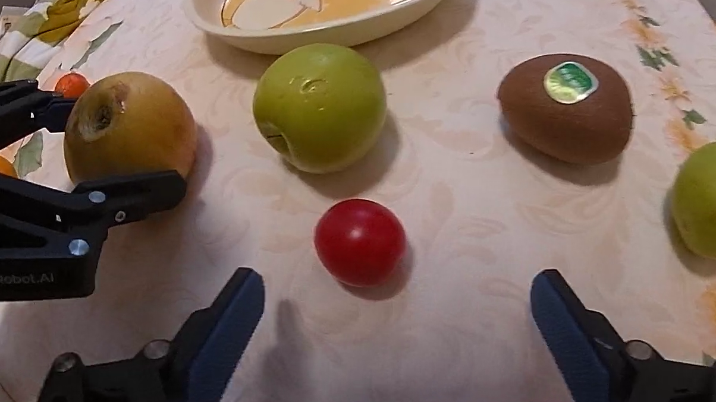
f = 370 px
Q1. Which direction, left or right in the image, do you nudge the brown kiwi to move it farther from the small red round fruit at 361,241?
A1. right

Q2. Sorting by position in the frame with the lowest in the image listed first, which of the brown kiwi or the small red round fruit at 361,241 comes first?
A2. the small red round fruit

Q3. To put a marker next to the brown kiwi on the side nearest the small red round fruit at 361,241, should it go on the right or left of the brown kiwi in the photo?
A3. left

